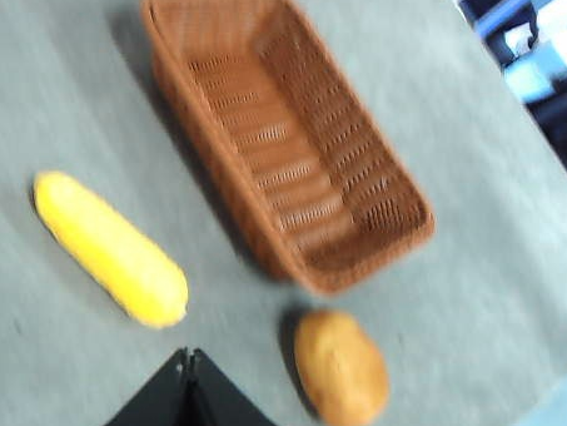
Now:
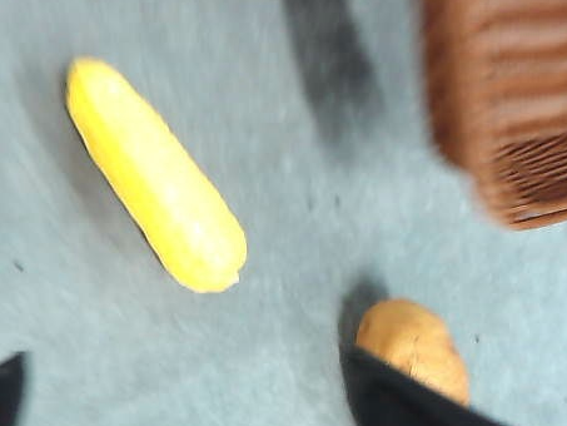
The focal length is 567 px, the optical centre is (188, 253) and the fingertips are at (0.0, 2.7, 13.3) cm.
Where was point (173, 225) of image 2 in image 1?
[128, 277]
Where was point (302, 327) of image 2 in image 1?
[249, 347]
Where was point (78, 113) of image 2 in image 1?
[45, 211]
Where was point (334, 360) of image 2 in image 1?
[281, 369]
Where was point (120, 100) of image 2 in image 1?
[75, 196]
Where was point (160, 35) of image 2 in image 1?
[96, 150]
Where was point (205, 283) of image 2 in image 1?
[160, 318]
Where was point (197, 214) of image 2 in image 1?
[144, 266]
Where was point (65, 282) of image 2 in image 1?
[55, 335]
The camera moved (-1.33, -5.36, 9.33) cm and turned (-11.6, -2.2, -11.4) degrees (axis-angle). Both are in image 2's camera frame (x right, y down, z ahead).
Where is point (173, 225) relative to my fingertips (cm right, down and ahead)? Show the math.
Same point in image 1: (128, 277)
Lens distortion: small
Corrected for the turn = (128, 277) rotated by (11.6, 2.2, 11.4) degrees = (157, 152)
Shift in y = 152 - 225 = -73 px
Pixels from centre = 152 - 253 = -101 px
Depth = (focal length * move down - pixels from centre * move ahead) / shift = (567 * (-5.36) - (-101) * 9.33) / (-73) = (-3039.12 - (-942.33)) / (-73) = -2096.79 / (-73) = 28.7 cm
Right of the camera = (x - centre x) * depth / focal length = (173 - 188) * 28.7 / 567 = -0.8 cm
Down from the camera = (y - centre y) * depth / focal length = (225 - 253) * 28.7 / 567 = -1.4 cm
Offset = (right, down, depth) - fingertips = (-0.8, -1.4, 28.7) - (0.0, 2.7, 13.3) = (-0.8, -4.1, 15.4) cm
Would closing now pinch that exact spot? no
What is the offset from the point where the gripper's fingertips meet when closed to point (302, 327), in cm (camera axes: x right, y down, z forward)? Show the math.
Same point in image 1: (249, 347)
Lens distortion: small
Corrected for the turn = (249, 347) rotated by (11.6, 2.2, 11.4) degrees = (262, 244)
Shift in y = 244 - 327 = -83 px
Pixels from centre = 244 - 253 = -9 px
Depth = (focal length * move down - pixels from centre * move ahead) / shift = (567 * (-5.36) - (-9) * 9.33) / (-83) = (-3039.12 - (-83.97)) / (-83) = -2955.15 / (-83) = 35.6 cm
Right of the camera = (x - centre x) * depth / focal length = (302 - 188) * 35.6 / 567 = 7.2 cm
Down from the camera = (y - centre y) * depth / focal length = (327 - 253) * 35.6 / 567 = 4.6 cm
Offset = (right, down, depth) - fingertips = (7.2, 4.6, 35.6) - (0.0, 2.7, 13.3) = (7.2, 1.9, 22.3) cm
Would closing now pinch that exact spot? no
